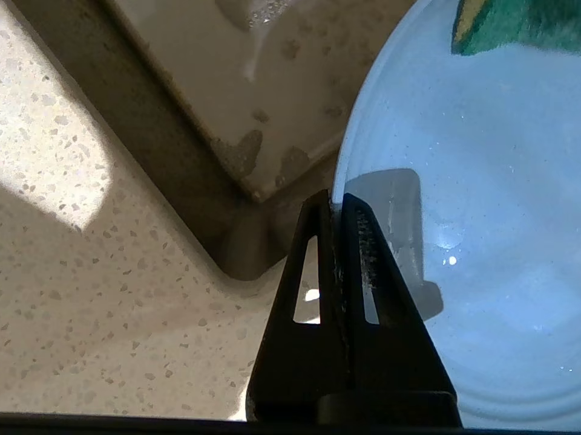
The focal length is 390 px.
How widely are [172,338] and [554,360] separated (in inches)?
6.68

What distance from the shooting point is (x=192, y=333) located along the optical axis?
16.6 cm

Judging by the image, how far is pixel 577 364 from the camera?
0.17 metres

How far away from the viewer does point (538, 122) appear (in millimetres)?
164

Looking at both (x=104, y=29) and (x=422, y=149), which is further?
(x=104, y=29)

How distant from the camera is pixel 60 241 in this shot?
0.16m

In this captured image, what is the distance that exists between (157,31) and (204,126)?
89mm

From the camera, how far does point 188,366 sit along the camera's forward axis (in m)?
0.17

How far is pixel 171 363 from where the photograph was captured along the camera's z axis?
16.6 cm

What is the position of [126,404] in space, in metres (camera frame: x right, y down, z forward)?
(-0.071, 0.081, 0.167)

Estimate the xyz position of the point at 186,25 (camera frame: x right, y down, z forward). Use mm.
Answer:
(-89, -165, 338)

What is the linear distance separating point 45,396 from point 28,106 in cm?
11.8

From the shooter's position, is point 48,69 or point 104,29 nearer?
point 48,69

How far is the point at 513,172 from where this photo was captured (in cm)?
16.8

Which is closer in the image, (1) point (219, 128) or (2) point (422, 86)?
(2) point (422, 86)

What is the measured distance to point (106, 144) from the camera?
155mm

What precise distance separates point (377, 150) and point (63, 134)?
12.1 centimetres

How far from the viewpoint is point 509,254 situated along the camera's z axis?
6.83 inches

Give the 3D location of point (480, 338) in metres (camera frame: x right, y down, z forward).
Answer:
(0.084, 0.054, 0.171)

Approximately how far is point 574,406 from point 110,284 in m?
0.21

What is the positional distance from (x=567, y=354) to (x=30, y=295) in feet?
0.76
